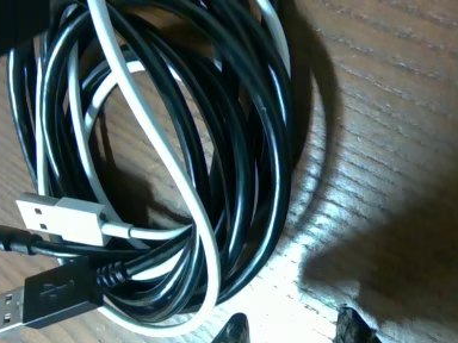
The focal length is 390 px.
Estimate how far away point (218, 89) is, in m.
0.09
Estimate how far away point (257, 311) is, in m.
0.12
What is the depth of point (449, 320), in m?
0.09
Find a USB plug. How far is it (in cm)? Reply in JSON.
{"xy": [61, 293], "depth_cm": 10.7}
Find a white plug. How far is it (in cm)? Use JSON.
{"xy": [66, 218], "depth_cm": 11.0}
